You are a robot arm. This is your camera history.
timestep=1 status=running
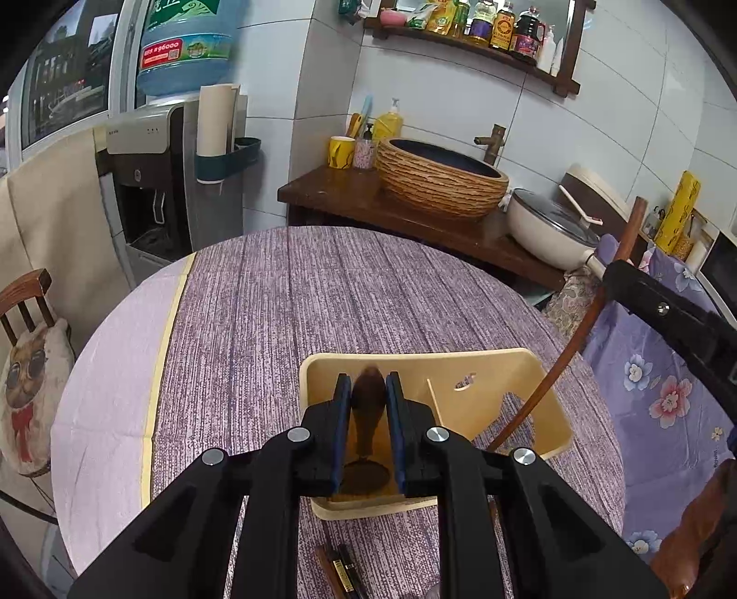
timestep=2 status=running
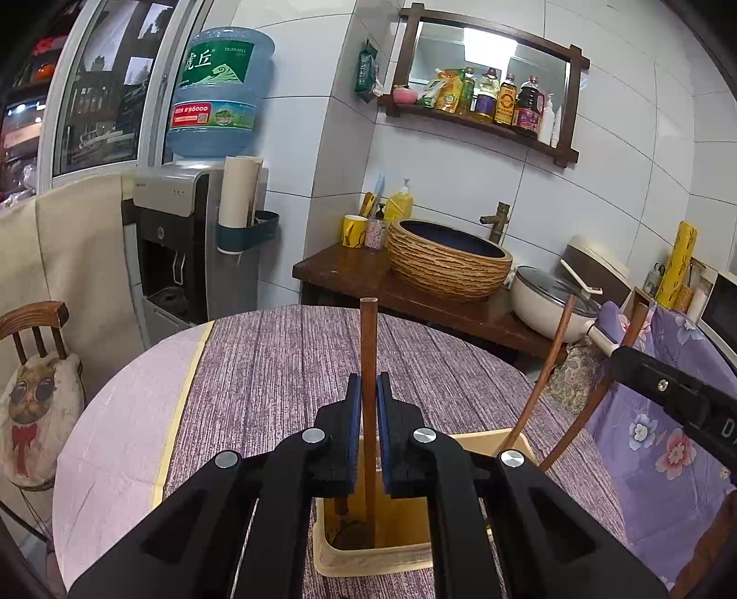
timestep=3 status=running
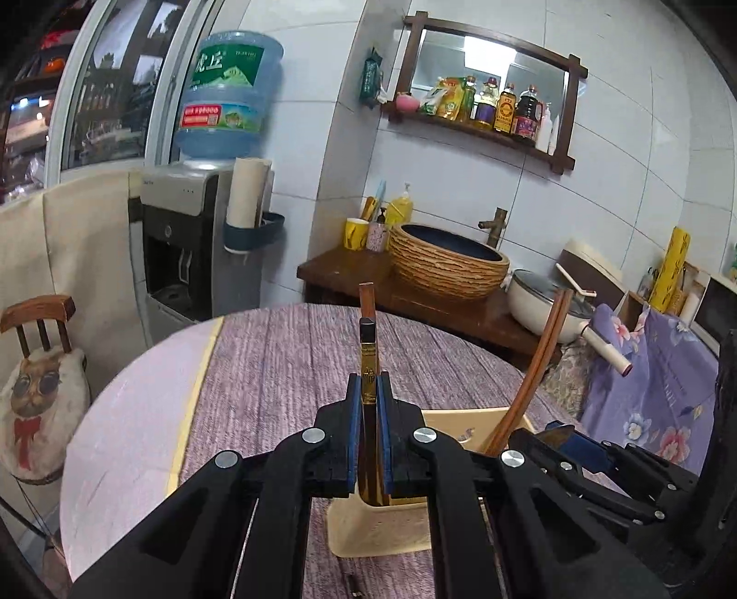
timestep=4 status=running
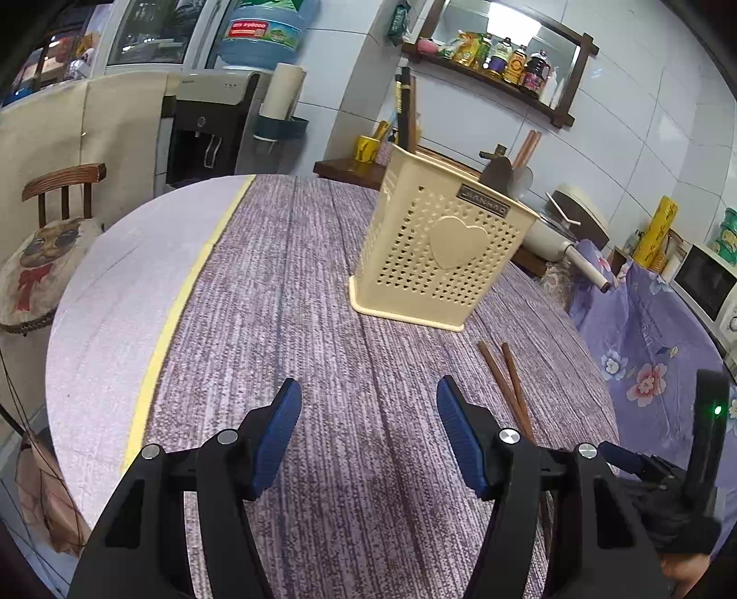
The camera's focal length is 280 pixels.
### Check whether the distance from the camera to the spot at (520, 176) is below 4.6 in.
No.

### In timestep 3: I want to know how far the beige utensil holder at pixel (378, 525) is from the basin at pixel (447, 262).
~24.5 in.

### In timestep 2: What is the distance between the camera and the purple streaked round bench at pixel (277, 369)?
~15.1 in.

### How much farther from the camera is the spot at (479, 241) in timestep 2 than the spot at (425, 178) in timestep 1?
11.5 in.

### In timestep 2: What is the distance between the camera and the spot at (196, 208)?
~20.3 in.

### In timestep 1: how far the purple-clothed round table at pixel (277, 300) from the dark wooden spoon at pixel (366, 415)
~11.0 in.

